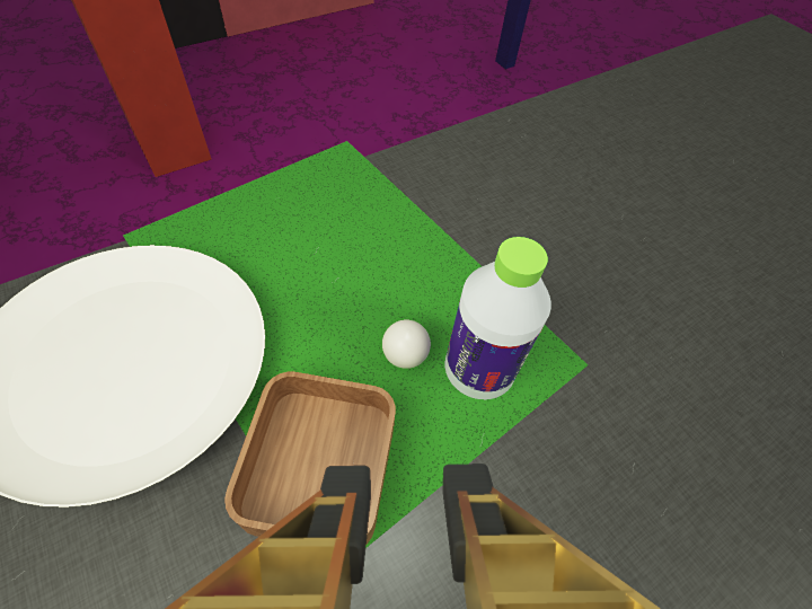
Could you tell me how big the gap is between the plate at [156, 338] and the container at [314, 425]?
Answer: Approx. 1.3 centimetres
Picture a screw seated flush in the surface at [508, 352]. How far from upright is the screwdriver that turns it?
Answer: Approx. 90°
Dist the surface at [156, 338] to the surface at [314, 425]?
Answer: Approx. 15.7 centimetres
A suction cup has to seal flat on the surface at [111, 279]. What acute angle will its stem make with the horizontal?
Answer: Approx. 69°
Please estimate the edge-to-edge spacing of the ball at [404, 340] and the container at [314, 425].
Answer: Approx. 3.0 centimetres
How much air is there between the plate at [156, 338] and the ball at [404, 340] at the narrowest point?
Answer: Approx. 9.5 centimetres
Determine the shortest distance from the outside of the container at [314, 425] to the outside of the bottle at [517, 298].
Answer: Approx. 5.8 centimetres
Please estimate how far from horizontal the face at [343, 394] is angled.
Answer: Approx. 90°
